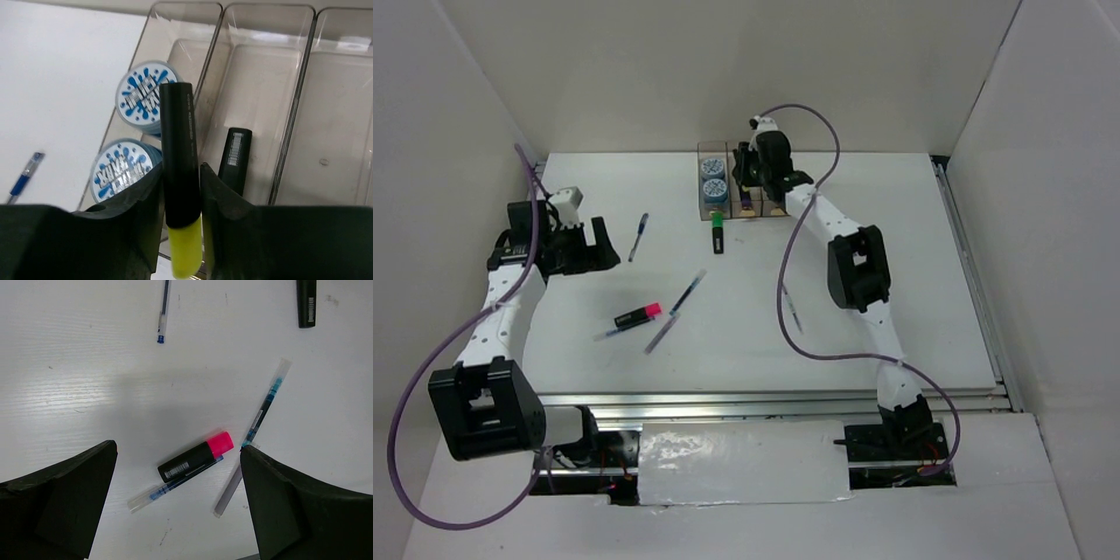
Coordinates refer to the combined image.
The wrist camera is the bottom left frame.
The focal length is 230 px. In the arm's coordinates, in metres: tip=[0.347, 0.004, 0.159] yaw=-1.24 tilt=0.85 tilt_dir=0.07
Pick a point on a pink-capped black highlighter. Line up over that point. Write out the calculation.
Pink-capped black highlighter: at (195, 456)
Where the gripper would land: (150, 427)
Gap right in the image ~ 0.056 m
Gap up in the image ~ -0.039 m
Image right, in the arm's axes = (cos(yaw), sin(yaw)) = (cos(-1.24), sin(-1.24)) = (0.325, -0.946)
Image up, in the arm's axes = (-sin(yaw), cos(yaw)) = (0.946, 0.325)
Move = gap right * image right + gap up * image up = 0.056 * (0.325, -0.946) + (-0.039) * (0.946, 0.325) = (-0.019, -0.066) m
New position = tip + move = (0.347, 0.004) + (-0.019, -0.066) = (0.328, -0.062) m
Distance to move = sqrt((-0.019)**2 + (-0.066)**2) = 0.069 m
Lined up already (within 0.02 m)? 0.069 >= 0.02, so no
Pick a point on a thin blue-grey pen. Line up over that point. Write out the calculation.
Thin blue-grey pen: at (175, 481)
Where the gripper would land: (150, 427)
Gap right in the image ~ 0.031 m
Gap up in the image ~ -0.073 m
Image right, in the arm's axes = (cos(yaw), sin(yaw)) = (cos(-1.24), sin(-1.24)) = (0.325, -0.946)
Image up, in the arm's axes = (-sin(yaw), cos(yaw)) = (0.946, 0.325)
Move = gap right * image right + gap up * image up = 0.031 * (0.325, -0.946) + (-0.073) * (0.946, 0.325) = (-0.059, -0.053) m
New position = tip + move = (0.347, 0.004) + (-0.059, -0.053) = (0.288, -0.049) m
Distance to move = sqrt((-0.059)**2 + (-0.053)**2) = 0.079 m
Lined up already (within 0.02 m)? 0.079 >= 0.02, so no
